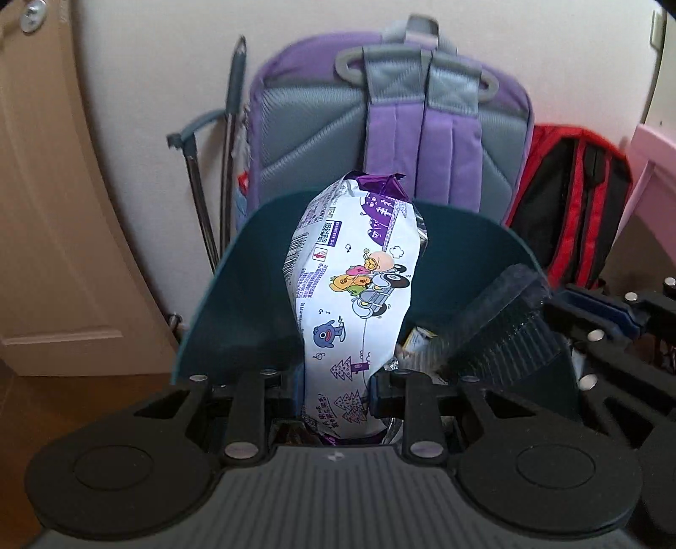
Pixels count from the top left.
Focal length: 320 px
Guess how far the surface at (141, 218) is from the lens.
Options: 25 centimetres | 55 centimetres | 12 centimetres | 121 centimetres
55 centimetres
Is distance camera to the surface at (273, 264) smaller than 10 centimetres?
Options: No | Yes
No
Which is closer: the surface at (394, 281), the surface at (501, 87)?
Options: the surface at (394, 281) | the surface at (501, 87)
the surface at (394, 281)
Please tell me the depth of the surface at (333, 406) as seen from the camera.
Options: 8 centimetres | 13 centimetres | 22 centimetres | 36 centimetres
13 centimetres
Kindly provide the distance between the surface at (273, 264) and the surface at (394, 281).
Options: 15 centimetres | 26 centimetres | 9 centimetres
15 centimetres
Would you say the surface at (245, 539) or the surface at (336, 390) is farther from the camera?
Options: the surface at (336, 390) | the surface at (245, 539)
the surface at (336, 390)
